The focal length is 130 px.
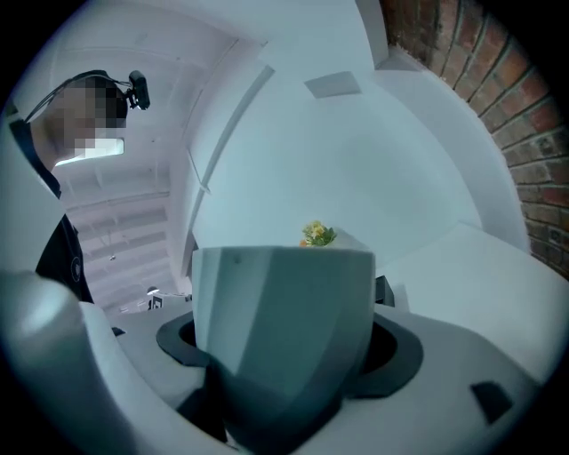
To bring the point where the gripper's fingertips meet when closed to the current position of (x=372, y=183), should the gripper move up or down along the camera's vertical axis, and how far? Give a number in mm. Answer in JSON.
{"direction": "up", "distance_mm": 246}

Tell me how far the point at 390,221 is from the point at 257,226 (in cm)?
79.5

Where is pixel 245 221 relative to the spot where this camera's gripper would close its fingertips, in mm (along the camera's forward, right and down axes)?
(911, -294, -113)

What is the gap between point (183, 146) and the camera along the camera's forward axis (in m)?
1.458

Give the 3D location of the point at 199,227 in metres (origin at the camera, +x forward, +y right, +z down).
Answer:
(1.658, -1.162, -0.034)

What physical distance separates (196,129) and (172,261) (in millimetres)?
5119

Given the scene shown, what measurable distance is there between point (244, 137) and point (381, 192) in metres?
0.954

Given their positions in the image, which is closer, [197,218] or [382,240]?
[382,240]

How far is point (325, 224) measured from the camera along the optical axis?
649 millimetres

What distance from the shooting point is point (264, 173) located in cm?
81.1

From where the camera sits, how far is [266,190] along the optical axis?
0.830 m

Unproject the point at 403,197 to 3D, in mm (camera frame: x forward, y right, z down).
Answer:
(426, 474, -127)

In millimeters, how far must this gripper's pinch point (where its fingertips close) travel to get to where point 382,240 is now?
593

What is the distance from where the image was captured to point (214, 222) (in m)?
1.346

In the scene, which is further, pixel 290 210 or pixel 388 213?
pixel 290 210

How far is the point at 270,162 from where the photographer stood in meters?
0.764

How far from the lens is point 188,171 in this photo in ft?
4.811

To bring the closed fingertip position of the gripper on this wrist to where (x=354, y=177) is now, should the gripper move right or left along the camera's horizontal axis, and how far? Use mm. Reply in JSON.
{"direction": "right", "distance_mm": 312}

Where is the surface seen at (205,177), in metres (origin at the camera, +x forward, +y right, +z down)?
(1.214, -0.810, -0.538)

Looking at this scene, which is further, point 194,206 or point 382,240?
point 194,206

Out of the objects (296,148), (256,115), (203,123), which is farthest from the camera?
(203,123)

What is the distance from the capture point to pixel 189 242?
7.366 feet

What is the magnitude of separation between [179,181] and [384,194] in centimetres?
255.2

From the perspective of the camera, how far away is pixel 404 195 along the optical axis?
16.58 inches

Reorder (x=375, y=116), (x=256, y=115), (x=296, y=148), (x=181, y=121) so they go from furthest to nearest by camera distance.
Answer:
(x=181, y=121), (x=256, y=115), (x=296, y=148), (x=375, y=116)

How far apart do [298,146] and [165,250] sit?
6.340 m

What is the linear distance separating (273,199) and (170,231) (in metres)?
3.852
